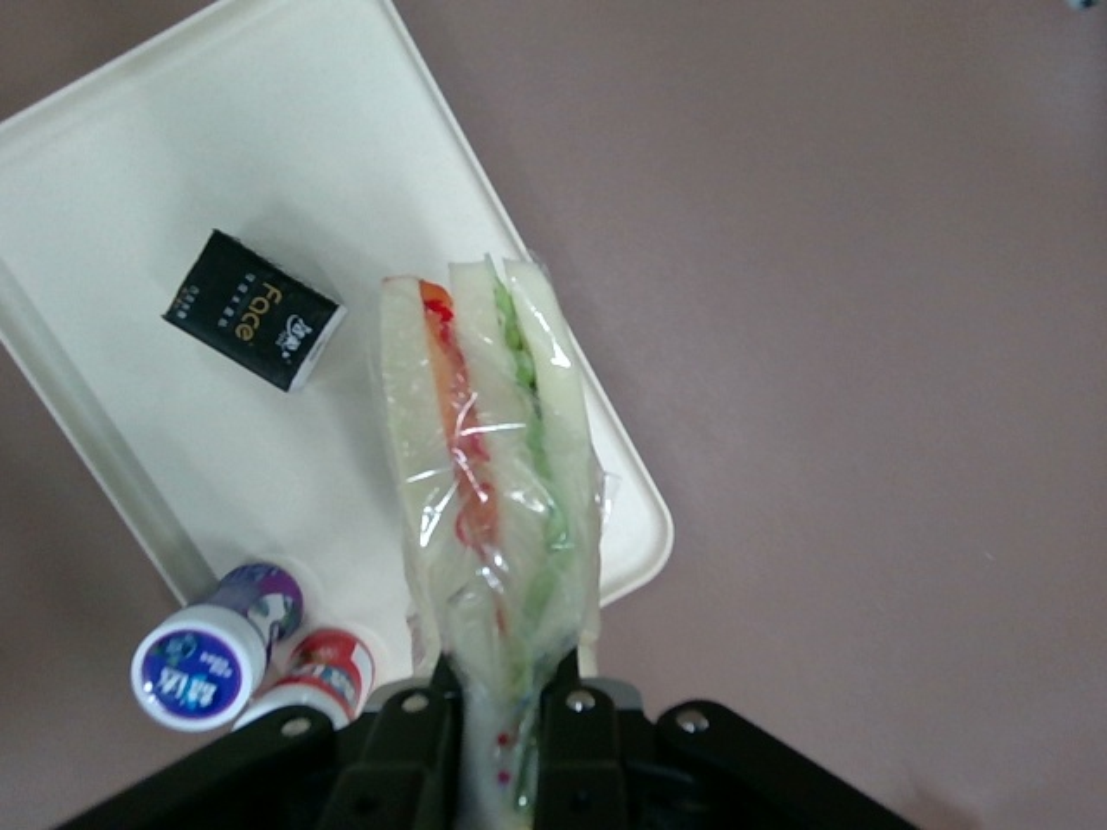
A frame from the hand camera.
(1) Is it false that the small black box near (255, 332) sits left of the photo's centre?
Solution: no
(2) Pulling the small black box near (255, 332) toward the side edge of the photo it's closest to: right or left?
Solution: left
